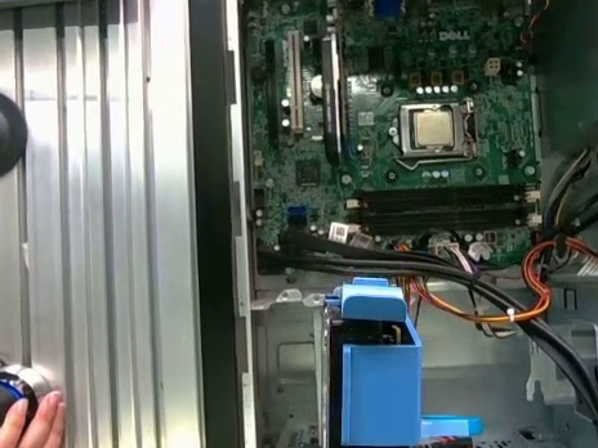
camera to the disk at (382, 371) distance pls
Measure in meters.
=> About 0.124 m
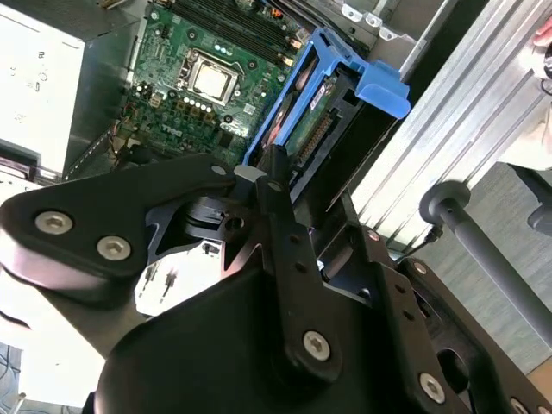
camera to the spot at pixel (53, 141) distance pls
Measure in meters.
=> About 0.303 m
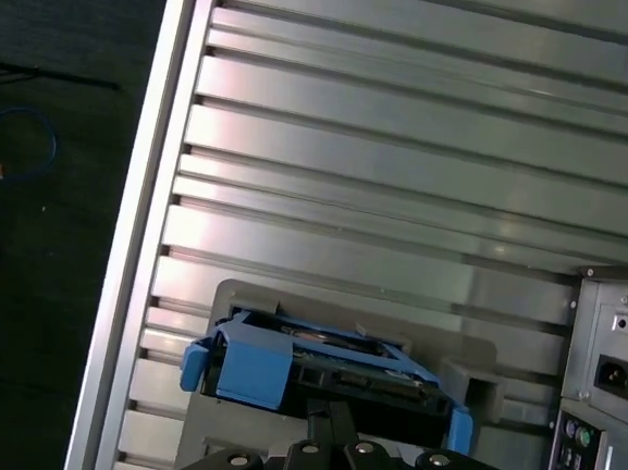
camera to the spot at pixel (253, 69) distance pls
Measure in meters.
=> About 0.337 m
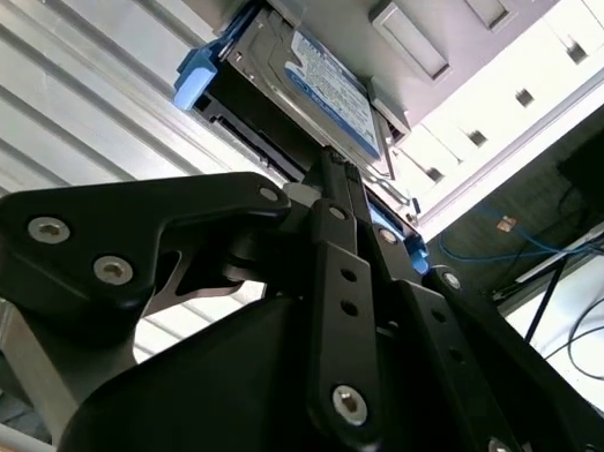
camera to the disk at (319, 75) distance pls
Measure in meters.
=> About 0.220 m
